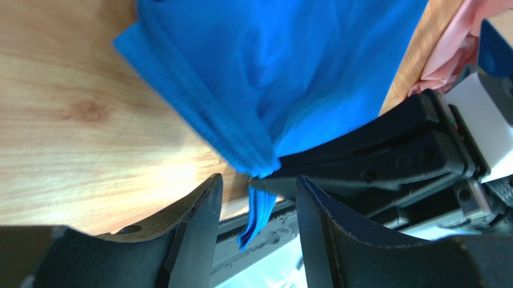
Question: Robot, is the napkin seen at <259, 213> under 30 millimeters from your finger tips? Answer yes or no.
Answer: no

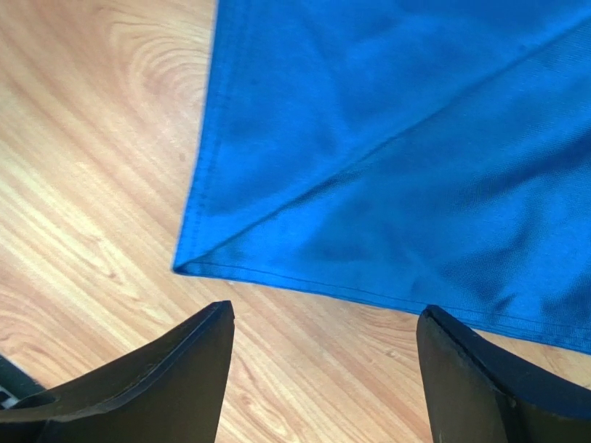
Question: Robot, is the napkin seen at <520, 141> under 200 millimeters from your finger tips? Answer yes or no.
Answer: yes

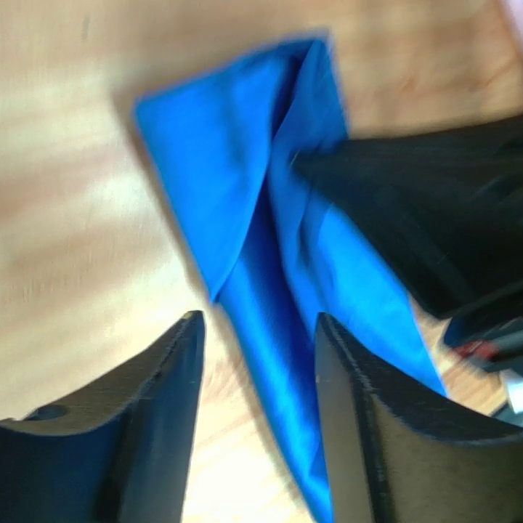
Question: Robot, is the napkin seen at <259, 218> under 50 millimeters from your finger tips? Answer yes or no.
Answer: no

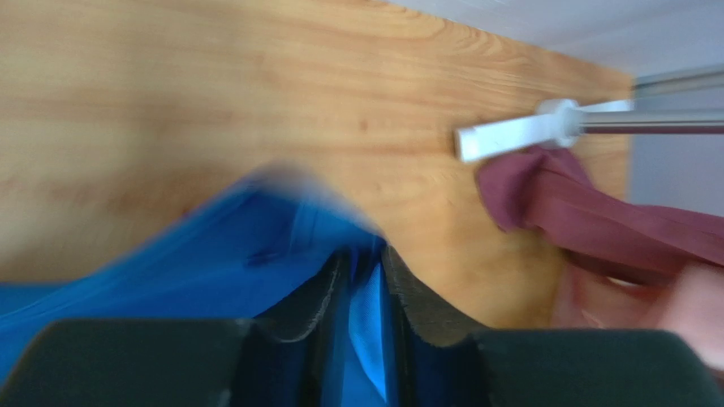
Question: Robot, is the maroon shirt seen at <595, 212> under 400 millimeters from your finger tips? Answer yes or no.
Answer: yes

